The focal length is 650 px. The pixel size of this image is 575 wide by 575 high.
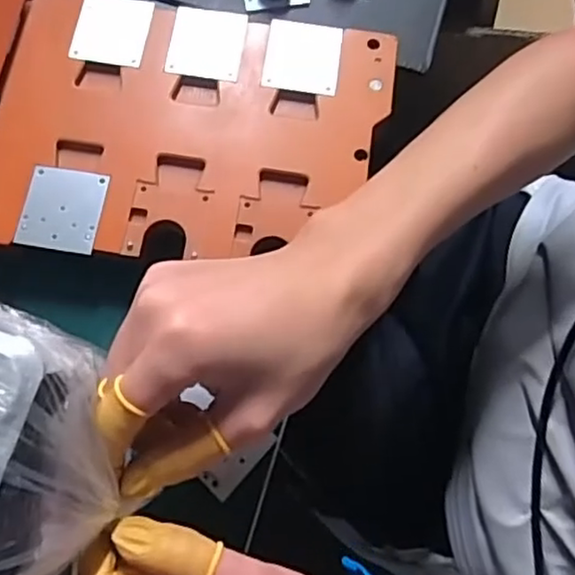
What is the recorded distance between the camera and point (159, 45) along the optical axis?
1.244 feet

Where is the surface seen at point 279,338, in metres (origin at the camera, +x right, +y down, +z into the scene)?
(-0.004, 0.019, 0.266)

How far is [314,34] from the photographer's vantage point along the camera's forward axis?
1.274 ft

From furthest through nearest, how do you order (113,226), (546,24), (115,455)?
(546,24) → (113,226) → (115,455)

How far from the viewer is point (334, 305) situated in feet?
0.933

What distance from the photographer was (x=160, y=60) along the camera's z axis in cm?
37.9

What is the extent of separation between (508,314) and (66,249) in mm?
335

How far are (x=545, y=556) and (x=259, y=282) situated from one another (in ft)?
1.087

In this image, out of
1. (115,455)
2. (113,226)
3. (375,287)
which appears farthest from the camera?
(113,226)

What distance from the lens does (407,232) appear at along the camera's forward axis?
1.000 ft

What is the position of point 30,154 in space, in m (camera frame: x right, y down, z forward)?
(-0.149, -0.077, 0.360)

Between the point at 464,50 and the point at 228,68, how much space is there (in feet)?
0.879

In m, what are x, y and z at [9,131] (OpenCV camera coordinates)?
(-0.163, -0.091, 0.360)

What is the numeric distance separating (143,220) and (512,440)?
301 millimetres

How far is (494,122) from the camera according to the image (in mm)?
343

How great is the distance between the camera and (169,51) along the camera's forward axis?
1.241 ft

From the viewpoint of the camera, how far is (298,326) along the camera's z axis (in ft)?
0.897

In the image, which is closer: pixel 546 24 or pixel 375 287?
pixel 375 287

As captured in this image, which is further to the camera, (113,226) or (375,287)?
(113,226)

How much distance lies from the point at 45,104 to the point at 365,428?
335 mm

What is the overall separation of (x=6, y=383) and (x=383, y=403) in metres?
0.366

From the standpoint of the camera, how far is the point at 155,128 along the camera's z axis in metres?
0.371
